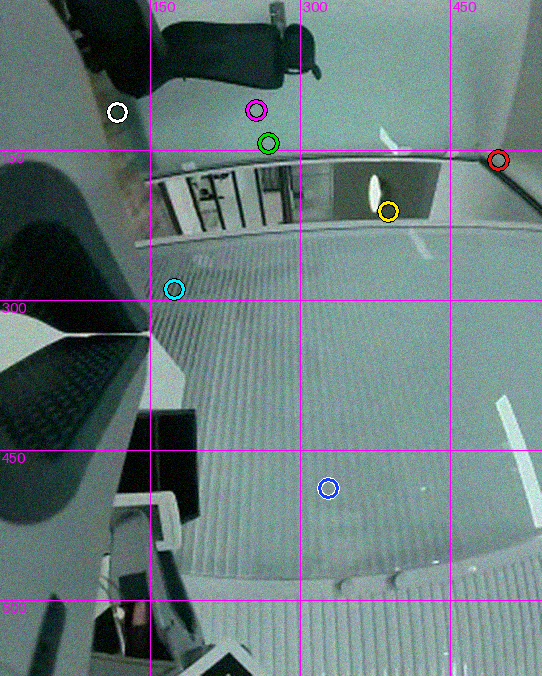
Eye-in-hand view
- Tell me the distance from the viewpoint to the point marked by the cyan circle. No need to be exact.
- Somewhere near 1.0 m.
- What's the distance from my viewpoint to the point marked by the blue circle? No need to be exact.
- The point marked by the blue circle sits about 0.6 m away.
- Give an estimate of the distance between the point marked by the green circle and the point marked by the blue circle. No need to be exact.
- Roughly 1.9 m.
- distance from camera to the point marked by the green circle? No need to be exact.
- Maybe 1.7 m.
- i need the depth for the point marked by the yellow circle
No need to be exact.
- Estimated at 2.0 m.
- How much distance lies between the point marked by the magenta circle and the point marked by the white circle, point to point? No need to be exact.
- About 0.9 m, straight-line.
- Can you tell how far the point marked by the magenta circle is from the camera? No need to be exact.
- Approximately 1.5 m.
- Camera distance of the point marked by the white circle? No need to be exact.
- Somewhere near 1.5 m.
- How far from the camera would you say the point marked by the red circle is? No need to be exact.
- Estimated at 1.4 m.
